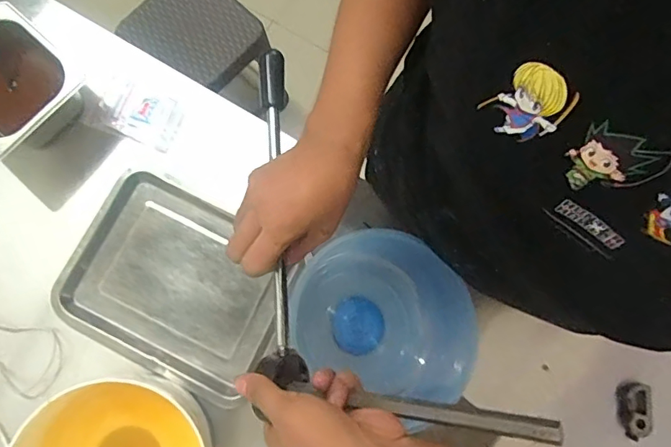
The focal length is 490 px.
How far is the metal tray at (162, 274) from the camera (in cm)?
70.3
